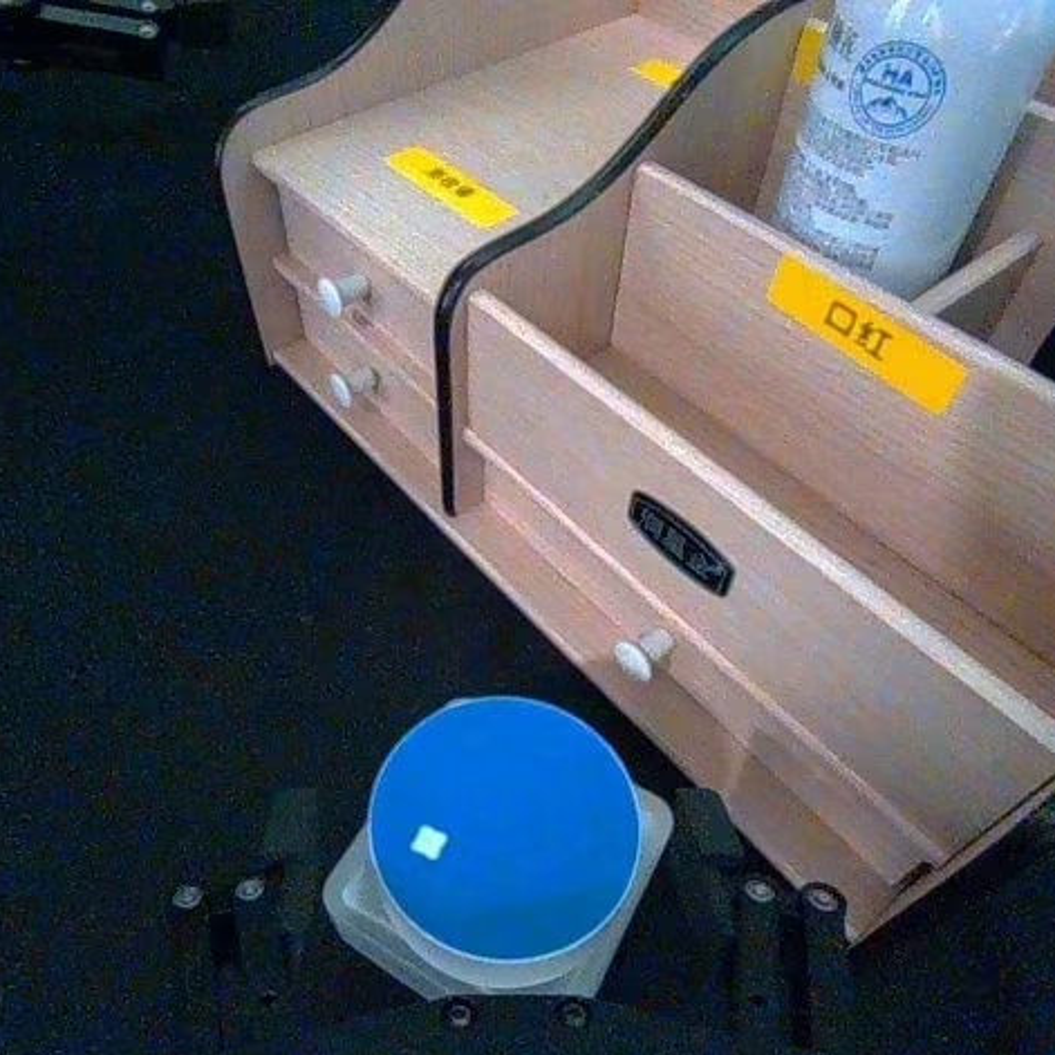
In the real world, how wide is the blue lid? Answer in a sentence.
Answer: To fit around the blue lid, the fingers should spread 5.2 cm.
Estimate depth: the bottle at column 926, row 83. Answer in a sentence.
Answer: The bottle at column 926, row 83 is at a depth of 17.3 cm.
